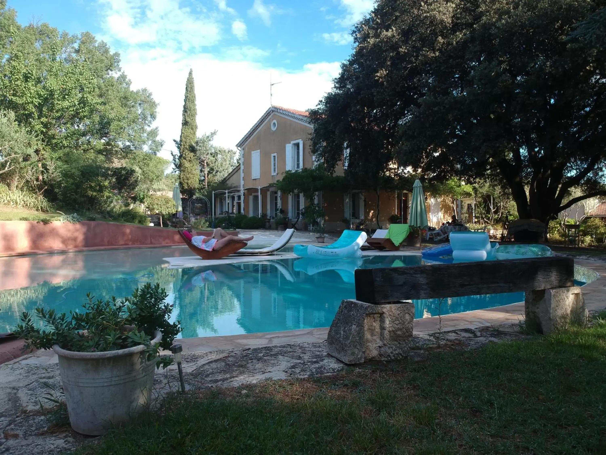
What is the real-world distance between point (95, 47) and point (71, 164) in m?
11.8

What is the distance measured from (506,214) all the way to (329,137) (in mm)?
10922

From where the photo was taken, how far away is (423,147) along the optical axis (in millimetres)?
13461

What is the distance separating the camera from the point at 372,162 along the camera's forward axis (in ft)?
55.7

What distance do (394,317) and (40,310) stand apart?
234 centimetres

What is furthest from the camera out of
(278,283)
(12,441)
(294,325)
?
(278,283)

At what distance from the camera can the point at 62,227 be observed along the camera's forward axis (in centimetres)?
1502

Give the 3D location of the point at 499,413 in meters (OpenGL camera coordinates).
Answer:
(1.09, -1.02, -2.34)

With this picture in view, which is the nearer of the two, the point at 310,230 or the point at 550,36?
the point at 550,36

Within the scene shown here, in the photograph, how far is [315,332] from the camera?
14.8 ft

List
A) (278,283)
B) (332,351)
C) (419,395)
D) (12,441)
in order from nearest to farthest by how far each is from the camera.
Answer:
1. (12,441)
2. (419,395)
3. (332,351)
4. (278,283)

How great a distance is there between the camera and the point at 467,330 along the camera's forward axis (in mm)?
4301

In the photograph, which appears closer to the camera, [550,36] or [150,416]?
[150,416]

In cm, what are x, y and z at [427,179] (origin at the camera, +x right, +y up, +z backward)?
(529, 205, -1797)

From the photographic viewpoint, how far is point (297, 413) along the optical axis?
91.9 inches

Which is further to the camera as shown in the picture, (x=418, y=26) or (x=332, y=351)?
(x=418, y=26)

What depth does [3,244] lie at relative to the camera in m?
13.4

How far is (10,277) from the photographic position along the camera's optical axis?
9.38 metres

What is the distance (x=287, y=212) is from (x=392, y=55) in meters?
12.9

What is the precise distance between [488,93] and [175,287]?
9.91m

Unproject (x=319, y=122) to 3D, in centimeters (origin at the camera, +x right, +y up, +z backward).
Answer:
(71, 444, -1792)

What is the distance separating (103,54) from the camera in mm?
25203

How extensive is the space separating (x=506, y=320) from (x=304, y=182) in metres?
16.0
